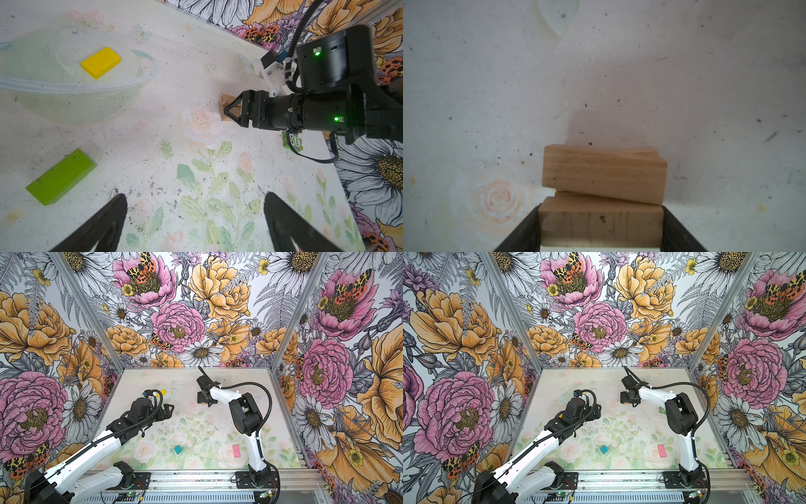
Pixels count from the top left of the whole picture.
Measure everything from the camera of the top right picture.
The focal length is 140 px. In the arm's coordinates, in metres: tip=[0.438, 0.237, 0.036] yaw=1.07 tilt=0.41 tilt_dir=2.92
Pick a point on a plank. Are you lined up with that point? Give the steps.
Plank: at (600, 228)
Spot straight below the gripper: (599, 213)
Offset right in the picture ≈ 0.002 m
Offset up in the picture ≈ -0.002 m
Picture right, in the arm's axes = (cos(yaw), sin(yaw)) = (cos(1.07), sin(1.07)) = (0.480, 0.877)
Picture up, in the arm's axes = (-sin(yaw), cos(yaw)) = (-0.877, 0.480)
Move = offset right * picture right + offset up * picture up = 0.002 * (0.480, 0.877) + (-0.002) * (-0.877, 0.480) = (0.003, 0.001) m
Goal = tip + move = (0.438, 0.237) + (0.003, 0.001) = (0.441, 0.238) m
Length of the move = sqrt(0.003^2 + 0.001^2) = 0.003 m
Lined up (within 0.02 m)? 0.003 < 0.02, so yes
